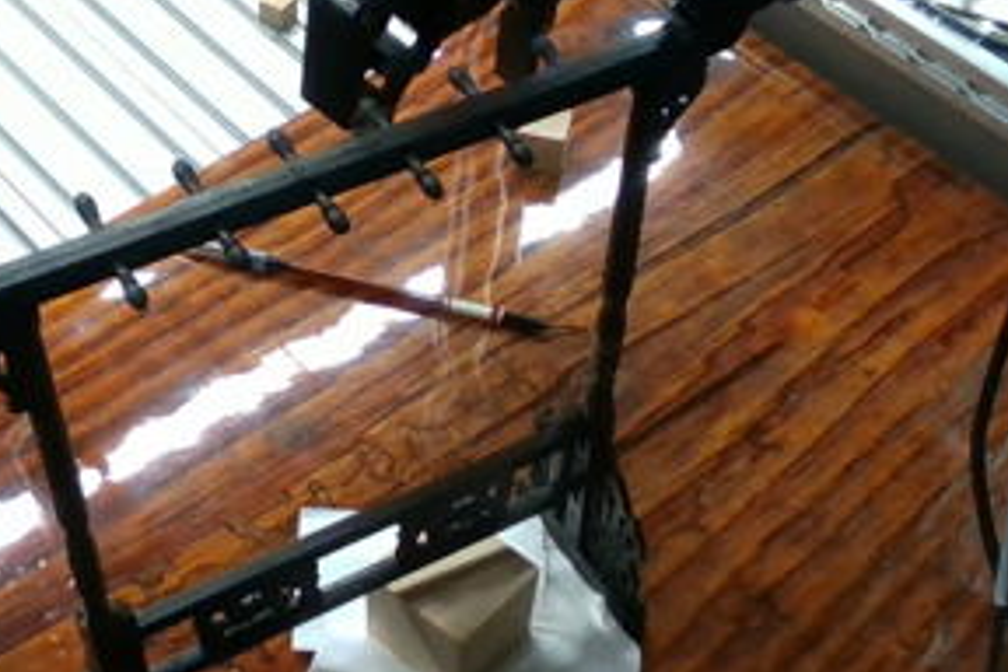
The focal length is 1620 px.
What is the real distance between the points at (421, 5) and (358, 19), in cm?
3.7
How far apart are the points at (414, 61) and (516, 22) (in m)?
0.088
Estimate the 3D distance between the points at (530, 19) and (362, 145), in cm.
10.2
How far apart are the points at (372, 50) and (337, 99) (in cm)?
3.9
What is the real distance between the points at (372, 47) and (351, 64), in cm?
3.8
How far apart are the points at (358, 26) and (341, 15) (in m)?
0.008
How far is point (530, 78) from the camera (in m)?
0.752
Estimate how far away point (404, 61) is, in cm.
67.1
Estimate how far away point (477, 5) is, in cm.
68.8
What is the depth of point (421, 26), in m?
0.666
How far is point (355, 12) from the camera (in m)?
0.634
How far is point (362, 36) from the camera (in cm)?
64.5
